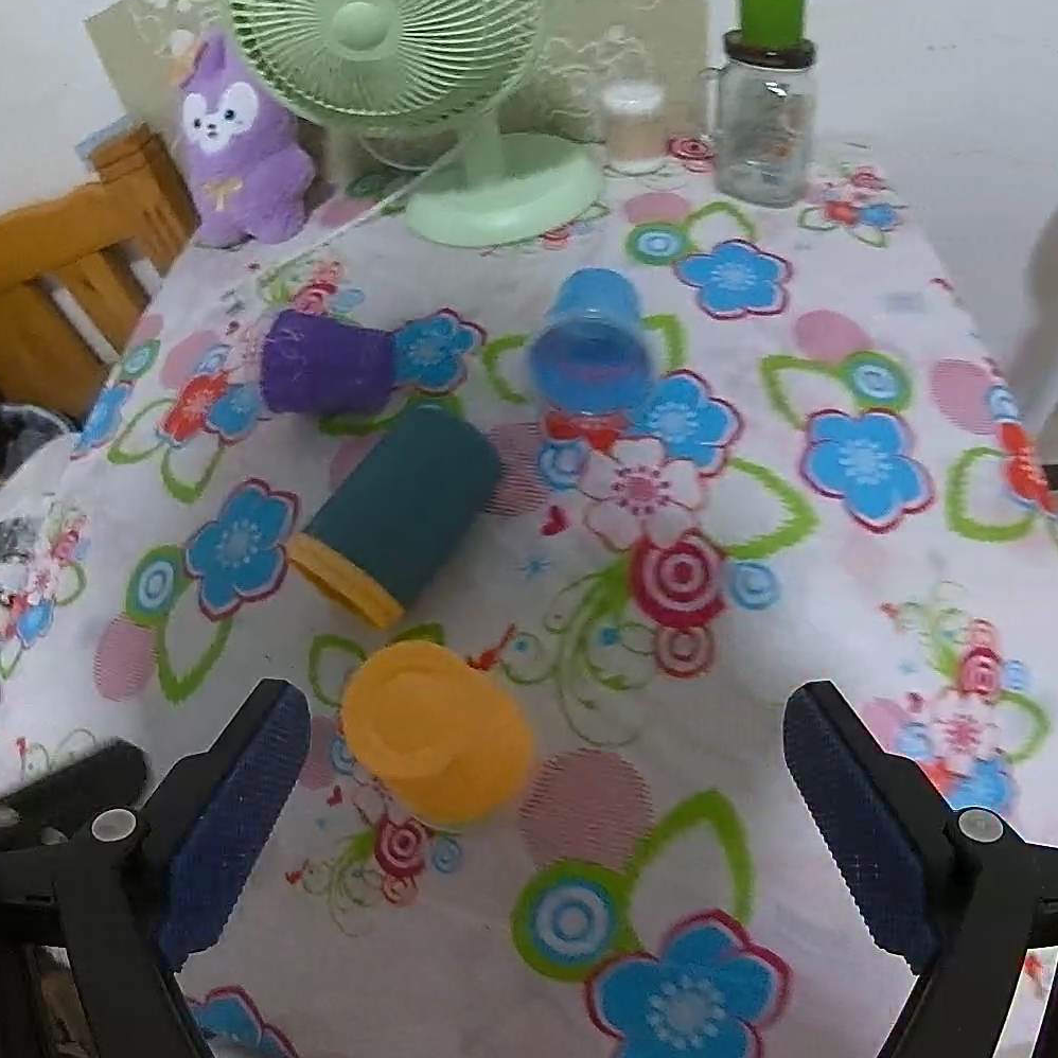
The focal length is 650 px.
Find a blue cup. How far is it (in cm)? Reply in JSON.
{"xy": [588, 362], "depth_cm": 40.2}
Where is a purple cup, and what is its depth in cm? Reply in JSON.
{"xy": [323, 367], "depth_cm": 37.2}
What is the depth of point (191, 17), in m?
0.428
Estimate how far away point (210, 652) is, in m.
0.336
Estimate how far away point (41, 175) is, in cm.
54.0
